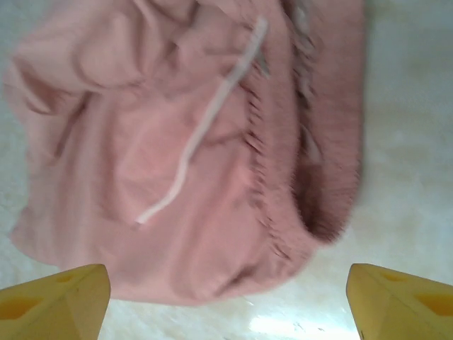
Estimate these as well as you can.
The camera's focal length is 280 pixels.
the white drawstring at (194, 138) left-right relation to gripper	left
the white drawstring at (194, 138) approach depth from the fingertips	15.4 cm
